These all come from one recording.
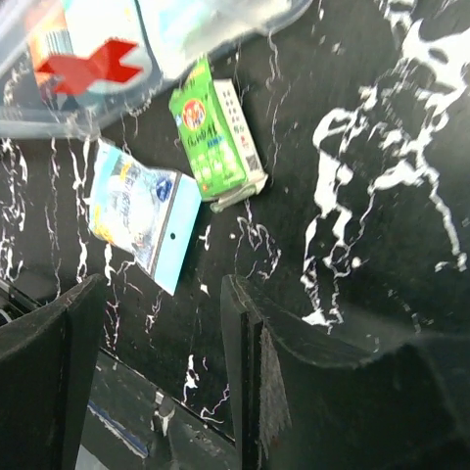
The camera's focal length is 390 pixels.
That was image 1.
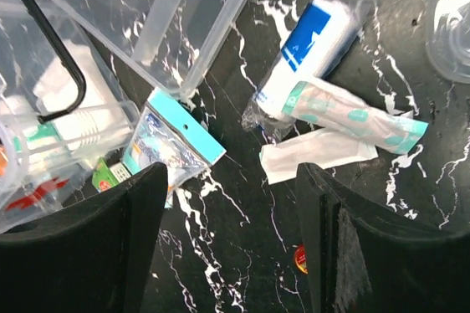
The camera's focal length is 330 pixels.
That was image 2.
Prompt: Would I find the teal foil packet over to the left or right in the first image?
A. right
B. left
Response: B. left

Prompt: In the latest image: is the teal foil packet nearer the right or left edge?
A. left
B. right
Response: B. right

